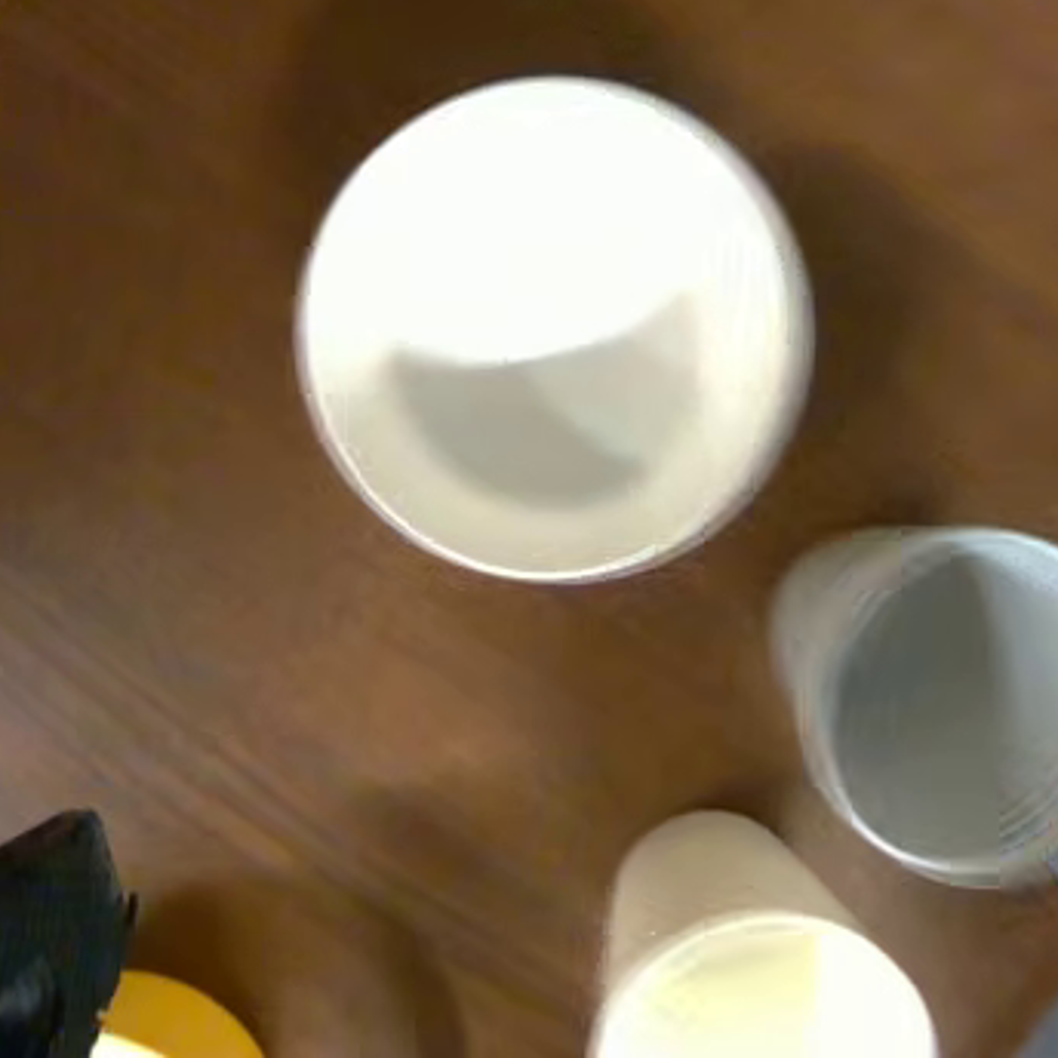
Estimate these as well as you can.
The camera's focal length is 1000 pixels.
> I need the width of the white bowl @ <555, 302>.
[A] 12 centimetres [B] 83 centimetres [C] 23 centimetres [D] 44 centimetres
A
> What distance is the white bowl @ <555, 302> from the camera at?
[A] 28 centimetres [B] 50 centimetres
A
